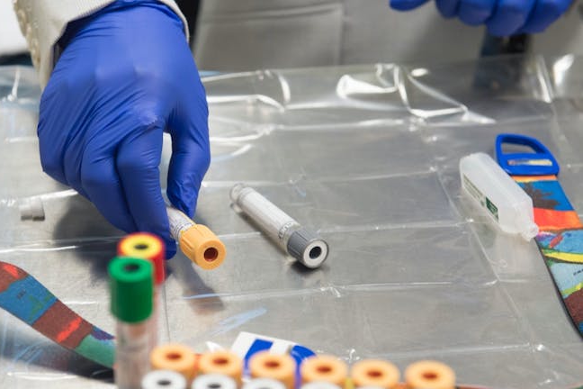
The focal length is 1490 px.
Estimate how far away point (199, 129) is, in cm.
86.7
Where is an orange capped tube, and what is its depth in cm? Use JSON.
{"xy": [196, 240], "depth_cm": 81.2}
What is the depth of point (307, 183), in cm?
91.7
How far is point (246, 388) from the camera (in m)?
0.610
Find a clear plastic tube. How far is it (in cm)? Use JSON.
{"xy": [130, 382], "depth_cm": 63.4}
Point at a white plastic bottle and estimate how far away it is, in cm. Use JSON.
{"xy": [498, 194], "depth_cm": 86.7}
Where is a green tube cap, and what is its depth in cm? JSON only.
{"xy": [131, 288], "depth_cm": 61.1}
